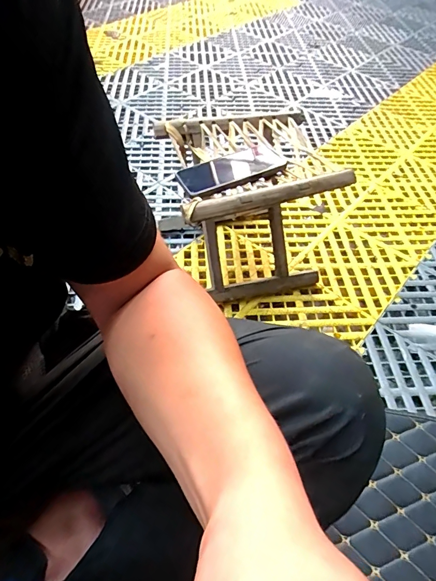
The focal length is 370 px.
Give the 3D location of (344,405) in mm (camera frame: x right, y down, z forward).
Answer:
(89, 81, 261)

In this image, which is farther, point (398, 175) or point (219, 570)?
point (398, 175)

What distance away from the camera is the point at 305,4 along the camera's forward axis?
2.111 meters

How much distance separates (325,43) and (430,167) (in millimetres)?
1017

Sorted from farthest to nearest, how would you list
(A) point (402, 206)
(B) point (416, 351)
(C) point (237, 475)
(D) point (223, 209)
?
(A) point (402, 206)
(B) point (416, 351)
(D) point (223, 209)
(C) point (237, 475)

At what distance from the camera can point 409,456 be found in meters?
0.546

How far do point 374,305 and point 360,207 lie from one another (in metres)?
0.308

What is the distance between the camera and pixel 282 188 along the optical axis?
54.7 cm

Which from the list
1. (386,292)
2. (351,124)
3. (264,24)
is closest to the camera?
(386,292)

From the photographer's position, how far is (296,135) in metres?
0.668

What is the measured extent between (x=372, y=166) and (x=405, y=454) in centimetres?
80.2

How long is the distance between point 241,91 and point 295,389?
4.300 ft

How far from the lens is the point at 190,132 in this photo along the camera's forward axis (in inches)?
25.59

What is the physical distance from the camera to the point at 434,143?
46.00 inches

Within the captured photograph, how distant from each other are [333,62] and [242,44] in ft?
1.375

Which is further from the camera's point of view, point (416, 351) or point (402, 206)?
point (402, 206)

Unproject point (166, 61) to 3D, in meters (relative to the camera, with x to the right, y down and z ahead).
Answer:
(-0.207, -0.917, 1.475)

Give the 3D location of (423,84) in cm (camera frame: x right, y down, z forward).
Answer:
(81.1, -81.3, 144.8)

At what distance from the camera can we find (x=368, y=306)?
73.2 centimetres

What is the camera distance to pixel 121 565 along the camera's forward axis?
0.944ft

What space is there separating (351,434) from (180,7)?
2.334 meters

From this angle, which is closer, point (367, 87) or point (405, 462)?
point (405, 462)

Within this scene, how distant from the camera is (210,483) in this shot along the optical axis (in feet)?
0.579
